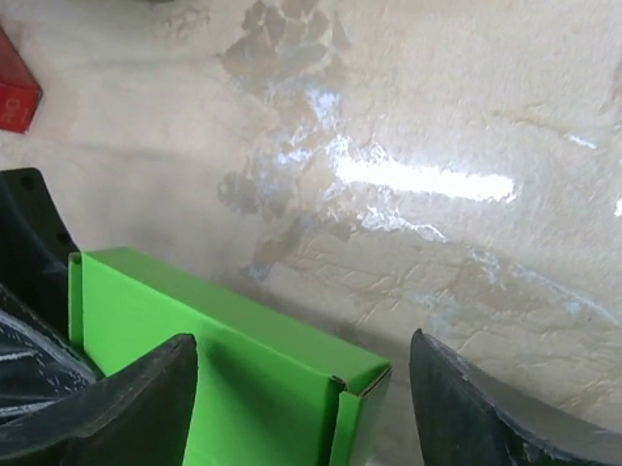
The distance from the fingertips to the box at pixel (290, 397) is 1.9 cm.
